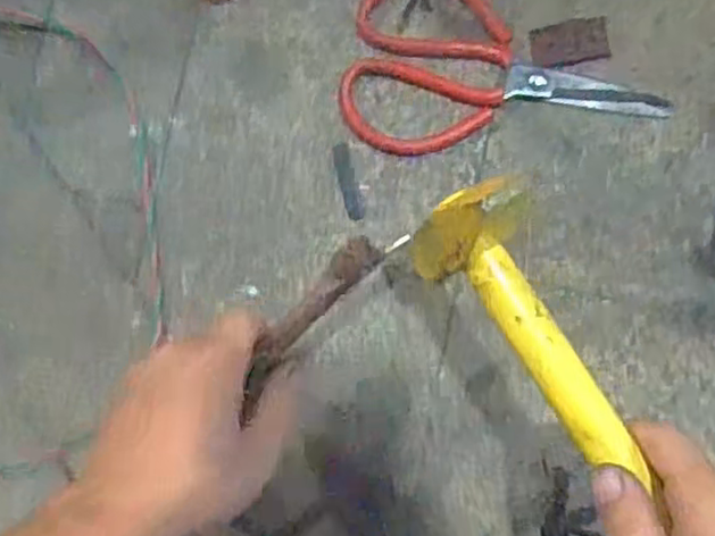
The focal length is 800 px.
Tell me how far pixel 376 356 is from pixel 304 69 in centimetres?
18.4

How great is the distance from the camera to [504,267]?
35.6 centimetres

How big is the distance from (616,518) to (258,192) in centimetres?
28.6

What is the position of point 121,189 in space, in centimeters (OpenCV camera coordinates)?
(-15.2, -5.1, 51.1)

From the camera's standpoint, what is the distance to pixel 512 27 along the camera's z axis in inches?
19.12

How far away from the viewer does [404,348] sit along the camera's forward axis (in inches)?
19.11

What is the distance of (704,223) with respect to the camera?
473mm

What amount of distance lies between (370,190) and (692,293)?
0.199 meters

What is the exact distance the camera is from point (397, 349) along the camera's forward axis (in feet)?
1.594

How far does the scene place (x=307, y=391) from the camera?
0.487 meters

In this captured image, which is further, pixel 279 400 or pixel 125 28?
pixel 125 28

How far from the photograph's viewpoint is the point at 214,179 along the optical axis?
503 mm

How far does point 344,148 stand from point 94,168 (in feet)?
0.535

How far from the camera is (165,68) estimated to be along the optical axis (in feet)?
1.676

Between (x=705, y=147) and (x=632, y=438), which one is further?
(x=705, y=147)

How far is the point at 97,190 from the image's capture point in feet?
1.682

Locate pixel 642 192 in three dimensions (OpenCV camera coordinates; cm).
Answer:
(16.9, -4.5, 47.8)

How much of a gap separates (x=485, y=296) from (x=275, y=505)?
0.699 feet

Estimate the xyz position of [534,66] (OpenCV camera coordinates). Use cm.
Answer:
(10.6, -12.1, 48.0)

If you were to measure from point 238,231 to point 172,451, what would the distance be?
194 mm

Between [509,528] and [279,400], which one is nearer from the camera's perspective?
[279,400]
